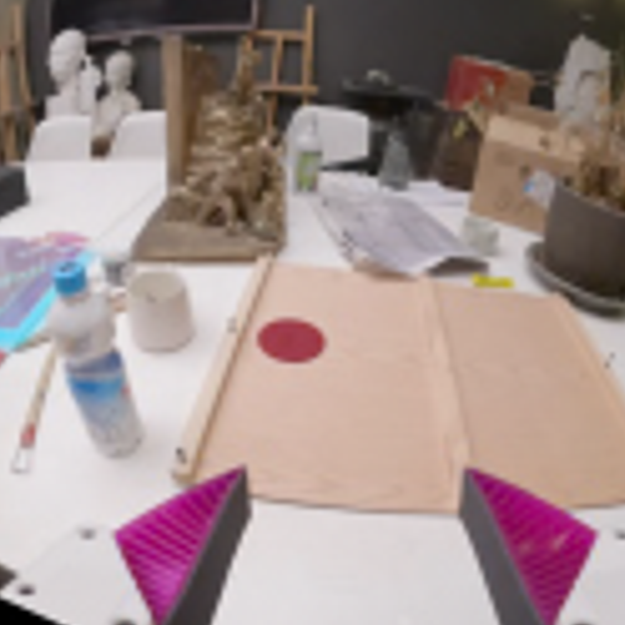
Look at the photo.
What's the camera's distance to the red lid at (289,340)?
=> 61.0 centimeters
What's the camera's distance to pixel (123,340)?
=> 58.6 centimeters
What's the camera's distance to pixel (269,425)?
=> 48.0 centimeters
What's the camera's distance to the capped bottle at (103,385)?
=> 37.1 centimeters
